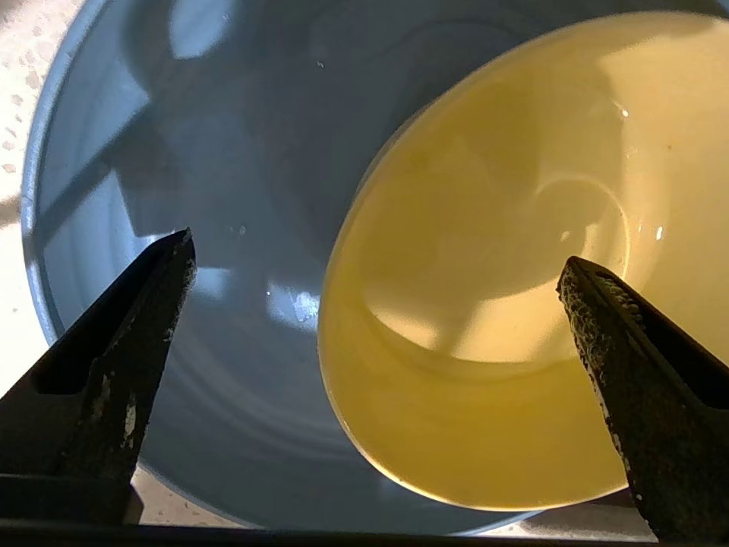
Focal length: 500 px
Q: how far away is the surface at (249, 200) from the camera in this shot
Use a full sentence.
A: The distance from the camera to the surface at (249, 200) is 15.6 centimetres.
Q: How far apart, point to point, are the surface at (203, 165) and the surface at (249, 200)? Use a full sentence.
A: Going straight from the surface at (203, 165) to the surface at (249, 200) covers 1.8 centimetres.
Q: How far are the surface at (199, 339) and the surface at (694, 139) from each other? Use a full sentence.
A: The surface at (199, 339) and the surface at (694, 139) sit about 15.9 centimetres from each other.
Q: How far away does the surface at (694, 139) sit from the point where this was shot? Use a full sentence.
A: The depth of the surface at (694, 139) is 14.3 centimetres.
